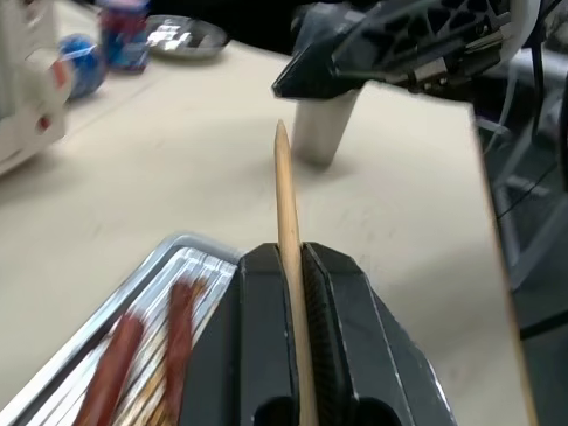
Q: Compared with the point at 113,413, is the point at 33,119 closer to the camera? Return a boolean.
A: False
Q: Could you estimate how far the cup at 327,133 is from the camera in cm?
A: 45.9 centimeters
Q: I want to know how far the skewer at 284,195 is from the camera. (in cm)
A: 11.7 centimeters
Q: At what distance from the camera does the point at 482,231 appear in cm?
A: 44.3 centimeters
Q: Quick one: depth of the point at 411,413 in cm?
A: 5.9 centimeters
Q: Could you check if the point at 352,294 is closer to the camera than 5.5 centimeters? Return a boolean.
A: False
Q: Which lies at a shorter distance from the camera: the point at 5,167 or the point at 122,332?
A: The point at 122,332
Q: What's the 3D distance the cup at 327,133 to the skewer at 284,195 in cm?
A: 35.2 centimeters
